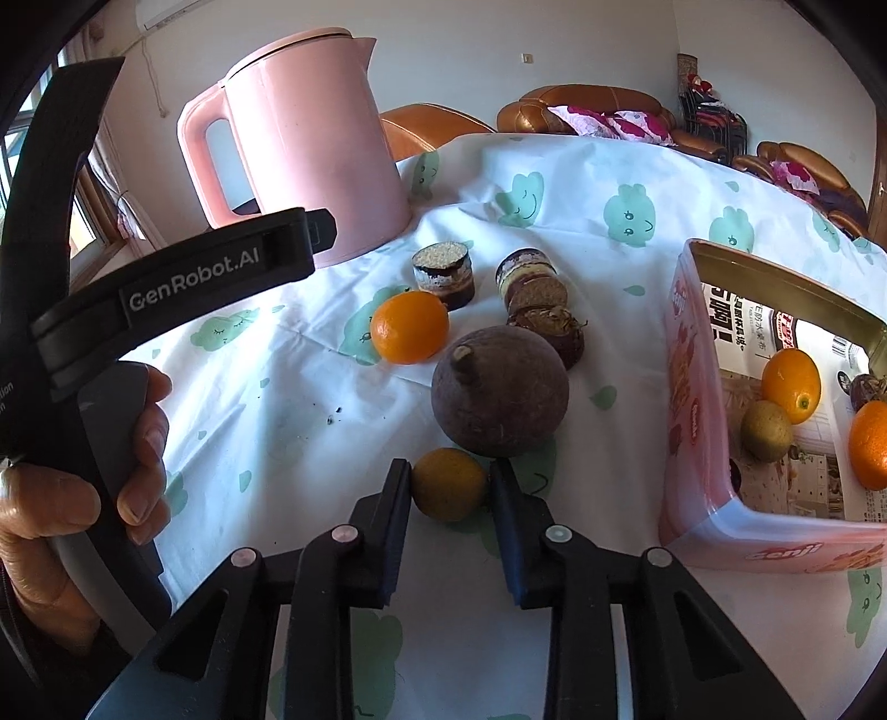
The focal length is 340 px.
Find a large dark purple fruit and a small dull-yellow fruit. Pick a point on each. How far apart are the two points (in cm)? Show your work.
Large dark purple fruit: at (500, 391), depth ≈ 10.2 cm
Small dull-yellow fruit: at (448, 483), depth ≈ 10.9 cm
Difference in the image plane ≈ 3.5 cm
Depth difference = 10.9 − 10.2 = 0.7 cm
Straight-line distance = √(difference in the image plane² + depth difference²) = √(3.5² + 0.7²) = 3.6 cm
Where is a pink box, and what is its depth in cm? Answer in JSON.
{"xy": [699, 399], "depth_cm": 9.3}
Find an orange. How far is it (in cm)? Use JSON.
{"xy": [409, 327], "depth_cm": 15.9}
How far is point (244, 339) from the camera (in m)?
0.228
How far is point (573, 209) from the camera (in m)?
0.244
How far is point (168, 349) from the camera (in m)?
0.219
